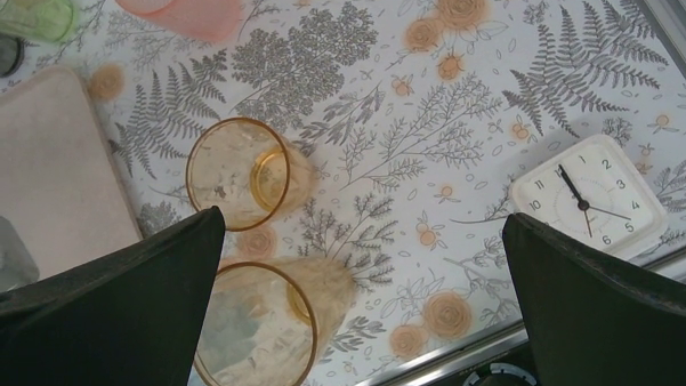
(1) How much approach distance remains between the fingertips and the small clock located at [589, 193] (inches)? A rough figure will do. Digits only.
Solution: 5
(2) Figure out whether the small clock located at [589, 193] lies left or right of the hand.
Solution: right
